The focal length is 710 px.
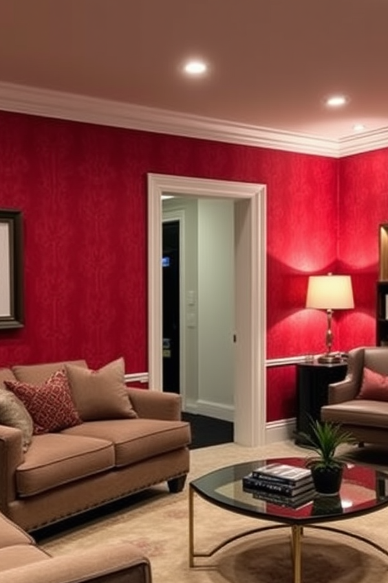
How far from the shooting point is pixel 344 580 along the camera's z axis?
3112mm

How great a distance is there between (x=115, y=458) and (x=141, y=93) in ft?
7.90

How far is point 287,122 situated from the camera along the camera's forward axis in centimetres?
562

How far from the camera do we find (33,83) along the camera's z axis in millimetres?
4604

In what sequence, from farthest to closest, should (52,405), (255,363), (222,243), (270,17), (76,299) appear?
(222,243), (255,363), (76,299), (52,405), (270,17)

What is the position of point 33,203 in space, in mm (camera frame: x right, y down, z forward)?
(-1069, -579, 4804)

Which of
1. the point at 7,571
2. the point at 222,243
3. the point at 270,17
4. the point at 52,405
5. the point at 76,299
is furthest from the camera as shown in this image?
the point at 222,243

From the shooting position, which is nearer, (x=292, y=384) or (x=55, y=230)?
(x=55, y=230)

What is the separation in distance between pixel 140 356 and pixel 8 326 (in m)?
1.06

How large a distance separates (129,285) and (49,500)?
1990mm

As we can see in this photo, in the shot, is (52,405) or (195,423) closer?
(52,405)

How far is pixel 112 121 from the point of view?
5.13m

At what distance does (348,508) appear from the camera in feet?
9.52

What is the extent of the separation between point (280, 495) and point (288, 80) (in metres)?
2.64

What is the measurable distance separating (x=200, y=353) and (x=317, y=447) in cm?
407

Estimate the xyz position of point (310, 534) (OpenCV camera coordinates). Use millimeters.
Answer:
(619, 1293, 3689)

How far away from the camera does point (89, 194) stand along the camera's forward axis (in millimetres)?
5037

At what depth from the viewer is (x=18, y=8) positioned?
11.0 ft

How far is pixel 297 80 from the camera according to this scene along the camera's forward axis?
14.7 feet

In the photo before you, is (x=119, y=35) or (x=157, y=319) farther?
(x=157, y=319)

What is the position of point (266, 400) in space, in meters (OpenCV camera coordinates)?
(0.62, 0.93, 6.00)

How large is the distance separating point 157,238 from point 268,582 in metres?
2.88

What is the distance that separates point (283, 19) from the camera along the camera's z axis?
3.46 meters
